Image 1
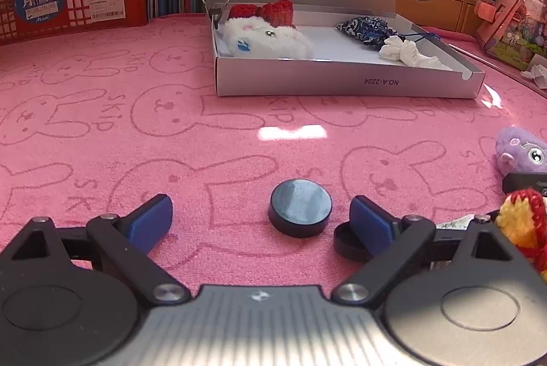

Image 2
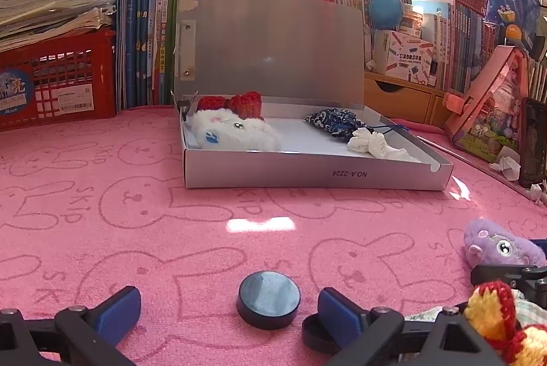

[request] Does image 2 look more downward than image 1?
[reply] no
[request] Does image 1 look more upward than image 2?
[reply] no
